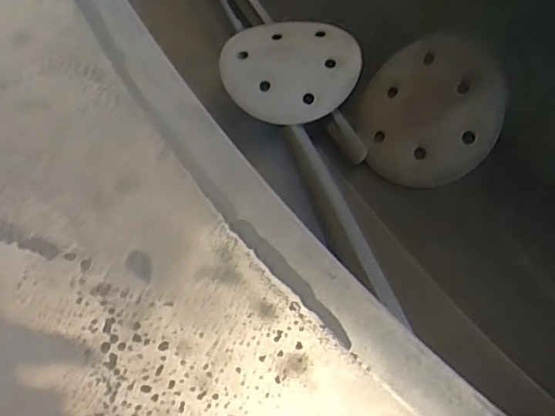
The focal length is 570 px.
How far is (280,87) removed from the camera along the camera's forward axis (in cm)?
49.2

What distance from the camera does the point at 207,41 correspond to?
612 millimetres

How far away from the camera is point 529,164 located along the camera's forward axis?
436 millimetres

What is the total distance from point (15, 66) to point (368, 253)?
13.17 inches

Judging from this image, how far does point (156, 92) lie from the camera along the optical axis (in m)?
0.472

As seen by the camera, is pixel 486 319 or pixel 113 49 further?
pixel 113 49

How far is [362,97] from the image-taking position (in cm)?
50.3

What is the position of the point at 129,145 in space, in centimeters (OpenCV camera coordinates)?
(-11.6, -4.9, 44.6)

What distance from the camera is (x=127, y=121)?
1.498 feet

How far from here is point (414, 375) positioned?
37.8cm

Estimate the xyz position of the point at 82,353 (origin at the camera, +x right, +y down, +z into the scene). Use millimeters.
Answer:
(-130, 97, 381)

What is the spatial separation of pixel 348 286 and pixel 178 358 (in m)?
0.128

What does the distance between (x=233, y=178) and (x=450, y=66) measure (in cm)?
19.5

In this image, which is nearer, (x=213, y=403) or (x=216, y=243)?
(x=213, y=403)

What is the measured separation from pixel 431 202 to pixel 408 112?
0.253ft

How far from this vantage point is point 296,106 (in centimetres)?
48.5

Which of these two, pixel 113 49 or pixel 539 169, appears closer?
pixel 539 169

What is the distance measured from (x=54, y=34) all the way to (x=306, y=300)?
0.324 metres

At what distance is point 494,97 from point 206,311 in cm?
26.9

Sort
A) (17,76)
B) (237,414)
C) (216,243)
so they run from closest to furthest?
(237,414) < (216,243) < (17,76)

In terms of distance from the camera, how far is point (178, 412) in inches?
14.40

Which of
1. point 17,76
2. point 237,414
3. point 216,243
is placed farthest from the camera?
point 17,76

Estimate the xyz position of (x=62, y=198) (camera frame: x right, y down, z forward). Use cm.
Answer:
(-16.2, -0.7, 42.9)
